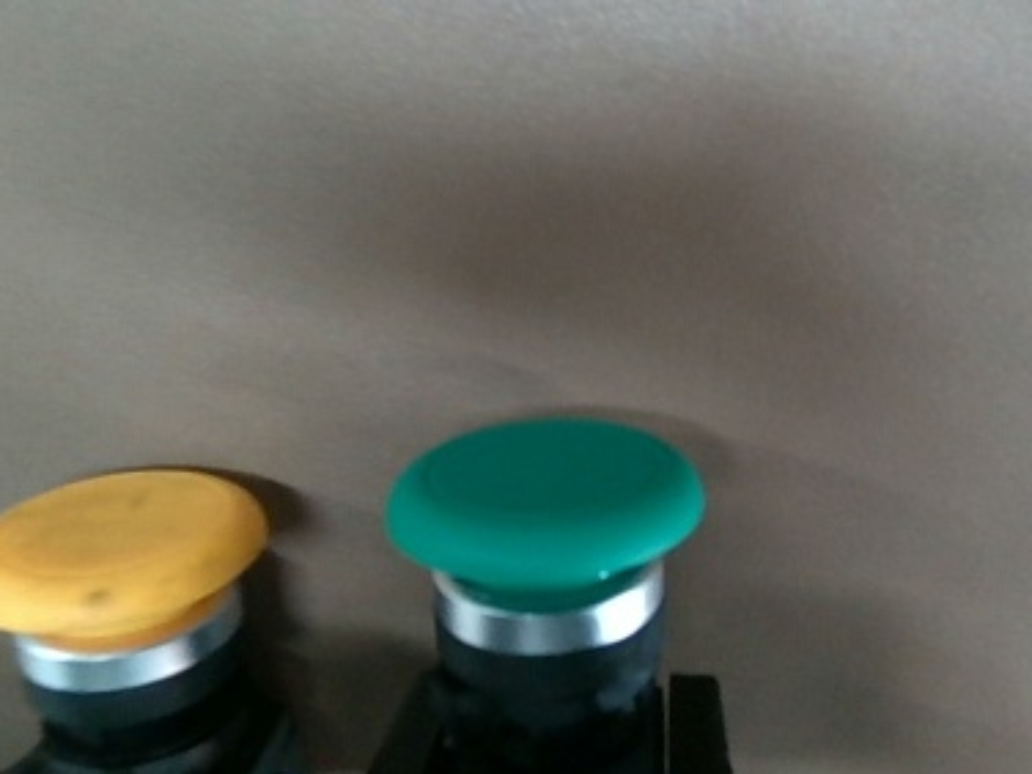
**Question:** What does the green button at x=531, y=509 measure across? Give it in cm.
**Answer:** 3.9 centimeters.

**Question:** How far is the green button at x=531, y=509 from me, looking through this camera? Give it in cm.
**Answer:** 13.0 centimeters.

